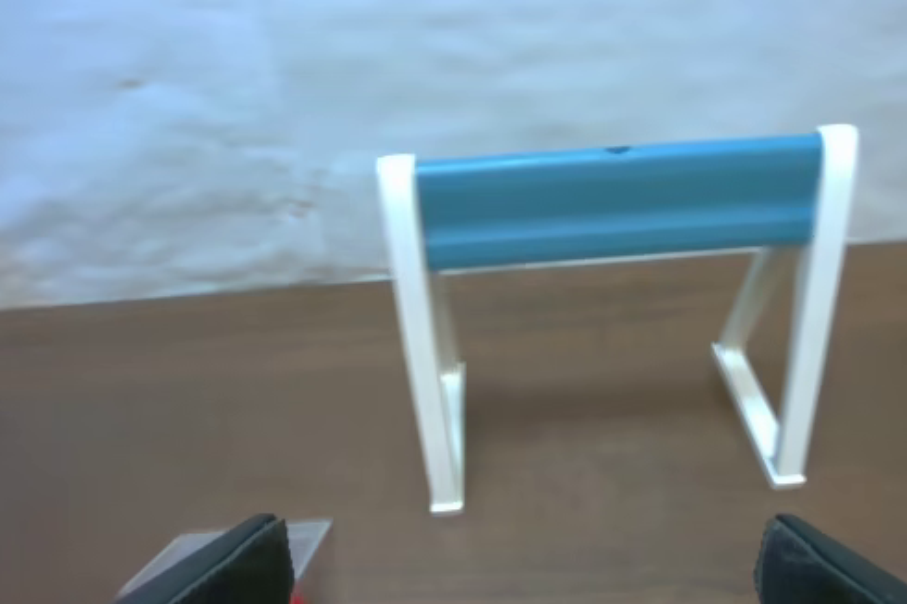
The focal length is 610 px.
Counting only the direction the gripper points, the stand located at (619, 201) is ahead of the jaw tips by 314 millimetres.
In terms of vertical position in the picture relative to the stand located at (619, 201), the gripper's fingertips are further down.
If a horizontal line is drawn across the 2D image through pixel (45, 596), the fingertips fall above it.
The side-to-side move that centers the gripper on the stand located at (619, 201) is 56 millimetres right.
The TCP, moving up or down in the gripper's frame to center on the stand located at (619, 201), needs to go 34 millimetres down.
